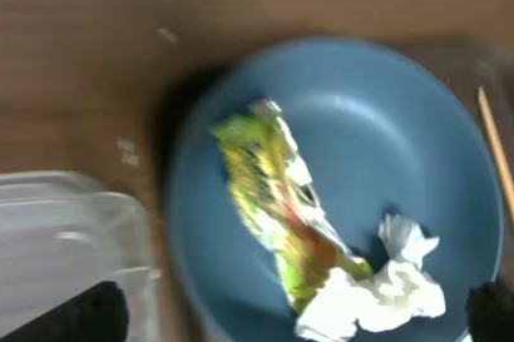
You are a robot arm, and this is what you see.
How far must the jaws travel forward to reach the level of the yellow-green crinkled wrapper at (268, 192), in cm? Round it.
15
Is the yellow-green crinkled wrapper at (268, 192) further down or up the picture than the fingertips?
Up
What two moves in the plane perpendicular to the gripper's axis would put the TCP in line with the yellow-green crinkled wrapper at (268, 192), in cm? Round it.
2 left / 5 down
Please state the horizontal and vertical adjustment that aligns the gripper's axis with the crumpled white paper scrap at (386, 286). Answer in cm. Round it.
5 right / 10 down
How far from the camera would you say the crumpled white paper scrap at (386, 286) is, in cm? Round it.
24
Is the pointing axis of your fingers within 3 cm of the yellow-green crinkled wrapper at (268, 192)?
No
